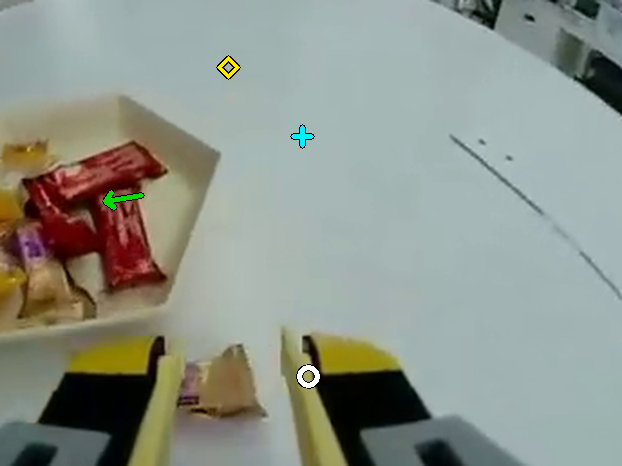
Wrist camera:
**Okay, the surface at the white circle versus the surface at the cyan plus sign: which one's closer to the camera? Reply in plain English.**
In this photo, of the surface at the white circle and the surface at the cyan plus sign, the one closer to the camera is the surface at the white circle.

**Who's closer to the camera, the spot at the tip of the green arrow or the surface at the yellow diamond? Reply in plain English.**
Comparing the spot at the tip of the green arrow with the surface at the yellow diamond, the nearer to the camera is the spot at the tip of the green arrow.

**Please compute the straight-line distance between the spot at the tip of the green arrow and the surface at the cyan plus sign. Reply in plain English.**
distance from the spot at the tip of the green arrow to the surface at the cyan plus sign is roughly 17.7 centimetres

